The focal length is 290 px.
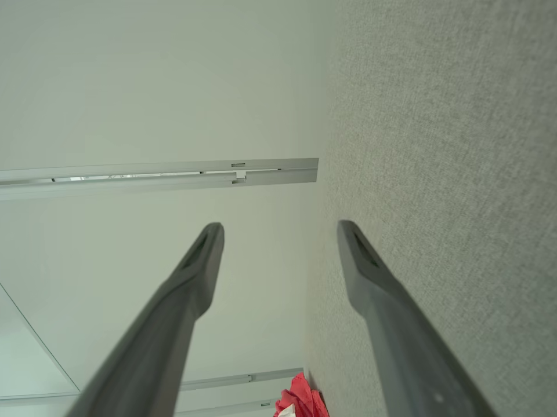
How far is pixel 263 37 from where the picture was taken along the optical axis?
1.947 ft

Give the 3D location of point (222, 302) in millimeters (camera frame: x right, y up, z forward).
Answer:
(-201, -339, 1028)

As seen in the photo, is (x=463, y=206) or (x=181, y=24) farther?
(x=181, y=24)

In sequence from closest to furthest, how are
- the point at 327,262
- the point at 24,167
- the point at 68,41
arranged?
the point at 327,262
the point at 68,41
the point at 24,167

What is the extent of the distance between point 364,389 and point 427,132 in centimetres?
24.9

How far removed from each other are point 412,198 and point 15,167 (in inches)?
35.14

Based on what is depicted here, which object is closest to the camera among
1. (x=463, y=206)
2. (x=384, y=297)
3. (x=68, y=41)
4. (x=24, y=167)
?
(x=384, y=297)

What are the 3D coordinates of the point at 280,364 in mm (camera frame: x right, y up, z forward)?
(10, -702, 1291)

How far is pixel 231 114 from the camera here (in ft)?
2.214

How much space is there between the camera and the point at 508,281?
0.424 ft

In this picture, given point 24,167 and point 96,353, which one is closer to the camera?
point 24,167

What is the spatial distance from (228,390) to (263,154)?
113.1 centimetres

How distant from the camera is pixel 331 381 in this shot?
0.396m

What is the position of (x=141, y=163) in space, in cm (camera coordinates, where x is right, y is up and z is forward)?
(-34.7, 11.4, 71.5)

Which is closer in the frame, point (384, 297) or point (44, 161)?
point (384, 297)

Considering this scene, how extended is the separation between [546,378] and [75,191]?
0.896m

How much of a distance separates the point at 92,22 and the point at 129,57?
0.284 feet

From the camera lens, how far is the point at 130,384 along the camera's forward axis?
5.5 cm

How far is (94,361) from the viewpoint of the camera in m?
1.089

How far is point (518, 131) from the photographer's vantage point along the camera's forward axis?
0.392ft

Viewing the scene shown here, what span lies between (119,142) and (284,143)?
0.402 metres

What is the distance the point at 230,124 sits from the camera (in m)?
0.685

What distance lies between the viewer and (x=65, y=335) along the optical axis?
100.1 centimetres
